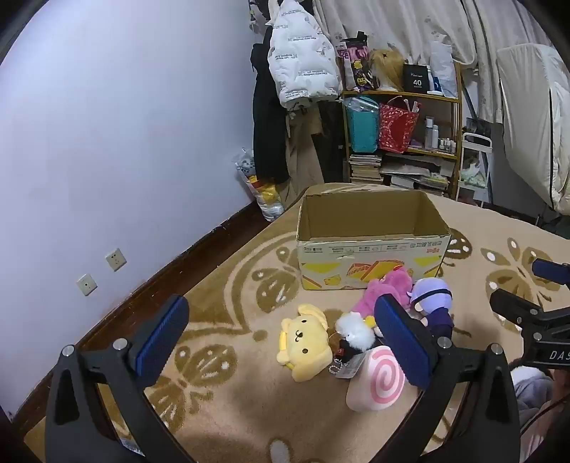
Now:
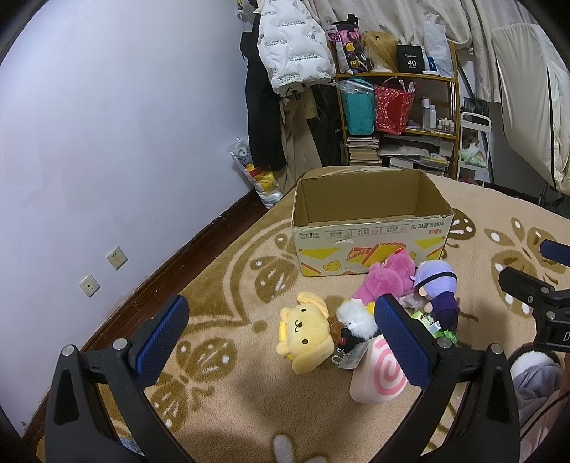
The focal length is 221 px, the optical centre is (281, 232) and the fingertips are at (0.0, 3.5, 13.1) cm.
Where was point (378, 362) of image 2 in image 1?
[375, 372]
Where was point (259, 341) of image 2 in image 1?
[260, 349]
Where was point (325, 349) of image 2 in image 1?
[324, 359]
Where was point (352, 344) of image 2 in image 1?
[350, 355]
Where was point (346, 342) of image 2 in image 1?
[344, 353]
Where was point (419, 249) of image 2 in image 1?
[416, 266]
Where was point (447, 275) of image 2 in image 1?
[443, 292]
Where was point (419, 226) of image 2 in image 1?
[417, 245]
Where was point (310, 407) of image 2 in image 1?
[308, 414]
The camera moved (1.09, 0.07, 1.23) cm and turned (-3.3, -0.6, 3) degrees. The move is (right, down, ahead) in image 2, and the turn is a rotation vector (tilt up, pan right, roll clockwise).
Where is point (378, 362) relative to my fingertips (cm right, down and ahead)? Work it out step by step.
Same point in image 1: (375, 372)
Lens distortion: too large to triangulate
Depth ~ 18.1 cm
Right of the camera ~ 9.9 cm
Down from the camera ~ 13.3 cm
Offset = (right, down, depth) - fingertips = (9.9, 13.3, 18.1) - (0.0, 3.5, 13.1) = (9.9, 9.8, 5.0) cm
Would the fingertips close on that exact spot? no
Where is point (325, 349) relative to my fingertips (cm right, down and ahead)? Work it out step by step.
Same point in image 1: (324, 359)
Lens distortion: too large to triangulate
Depth ~ 22.3 cm
Right of the camera ~ 5.0 cm
Down from the camera ~ 13.4 cm
Offset = (right, down, depth) - fingertips = (5.0, 13.4, 22.3) - (0.0, 3.5, 13.1) = (5.0, 9.9, 9.2) cm
Would the fingertips close on that exact spot? no
